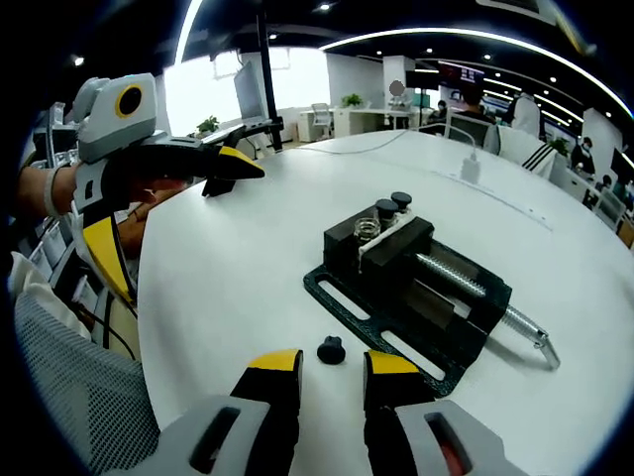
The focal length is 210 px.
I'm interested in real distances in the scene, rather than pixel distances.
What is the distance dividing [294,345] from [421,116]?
362.4 cm

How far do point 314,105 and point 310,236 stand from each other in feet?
13.56

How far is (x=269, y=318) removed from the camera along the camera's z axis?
0.528ft

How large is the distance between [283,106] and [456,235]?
450.3cm

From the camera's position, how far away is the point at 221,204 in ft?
1.13

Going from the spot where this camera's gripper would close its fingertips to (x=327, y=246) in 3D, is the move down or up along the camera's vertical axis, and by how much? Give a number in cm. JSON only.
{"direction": "up", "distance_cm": 6.5}

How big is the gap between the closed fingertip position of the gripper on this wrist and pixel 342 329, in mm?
26

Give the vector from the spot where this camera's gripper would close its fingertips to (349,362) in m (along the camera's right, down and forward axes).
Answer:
(0.010, 0.015, 0.004)

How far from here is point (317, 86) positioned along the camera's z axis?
345.8 cm

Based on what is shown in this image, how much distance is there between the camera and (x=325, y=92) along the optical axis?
3614 mm

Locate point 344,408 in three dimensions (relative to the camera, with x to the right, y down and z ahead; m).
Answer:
(0.010, 0.098, 0.104)

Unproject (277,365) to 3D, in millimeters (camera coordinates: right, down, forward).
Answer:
(-24, 54, 86)

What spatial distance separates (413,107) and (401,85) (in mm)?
613

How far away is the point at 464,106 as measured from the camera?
4.506 feet

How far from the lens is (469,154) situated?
1.931 ft

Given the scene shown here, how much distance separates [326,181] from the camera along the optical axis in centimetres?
37.3

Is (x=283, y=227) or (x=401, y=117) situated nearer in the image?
(x=283, y=227)

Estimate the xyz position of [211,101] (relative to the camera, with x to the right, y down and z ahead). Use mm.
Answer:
(-2066, -2640, 2589)

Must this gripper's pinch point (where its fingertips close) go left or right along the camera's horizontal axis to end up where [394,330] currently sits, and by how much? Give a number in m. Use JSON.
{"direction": "right", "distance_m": 0.045}

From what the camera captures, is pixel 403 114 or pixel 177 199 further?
pixel 403 114

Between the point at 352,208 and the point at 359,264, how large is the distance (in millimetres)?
146

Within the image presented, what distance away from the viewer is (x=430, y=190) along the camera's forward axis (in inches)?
12.94

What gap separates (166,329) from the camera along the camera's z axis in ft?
0.49

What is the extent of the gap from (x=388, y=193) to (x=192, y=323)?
32.1 cm

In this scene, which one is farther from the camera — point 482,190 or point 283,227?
point 482,190

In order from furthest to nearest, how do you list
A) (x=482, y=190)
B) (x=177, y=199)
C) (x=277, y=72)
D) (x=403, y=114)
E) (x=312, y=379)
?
1. (x=277, y=72)
2. (x=403, y=114)
3. (x=177, y=199)
4. (x=482, y=190)
5. (x=312, y=379)

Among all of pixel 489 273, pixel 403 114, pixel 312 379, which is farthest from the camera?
pixel 403 114
